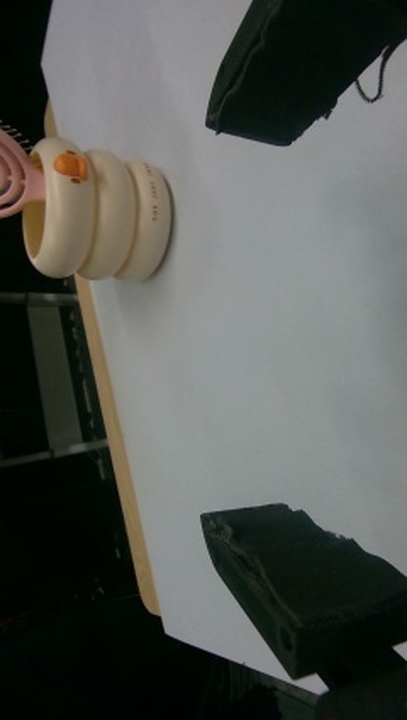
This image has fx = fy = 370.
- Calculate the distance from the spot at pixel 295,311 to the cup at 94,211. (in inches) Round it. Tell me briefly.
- Approximately 6 in.
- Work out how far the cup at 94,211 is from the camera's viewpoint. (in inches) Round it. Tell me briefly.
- Approximately 10 in.
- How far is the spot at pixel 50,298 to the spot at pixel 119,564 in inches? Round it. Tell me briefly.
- About 52 in, straight-line.
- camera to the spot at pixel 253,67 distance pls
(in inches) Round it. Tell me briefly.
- It's 3 in away.
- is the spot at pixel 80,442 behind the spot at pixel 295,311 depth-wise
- Yes.
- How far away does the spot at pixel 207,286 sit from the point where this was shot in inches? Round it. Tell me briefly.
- Approximately 11 in.
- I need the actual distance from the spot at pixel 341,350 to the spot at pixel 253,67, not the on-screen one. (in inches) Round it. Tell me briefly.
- Around 6 in, point to point.
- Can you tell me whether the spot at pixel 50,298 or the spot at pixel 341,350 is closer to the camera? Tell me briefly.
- The spot at pixel 341,350 sits closer.
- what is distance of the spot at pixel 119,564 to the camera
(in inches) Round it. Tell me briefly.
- It's 68 in away.
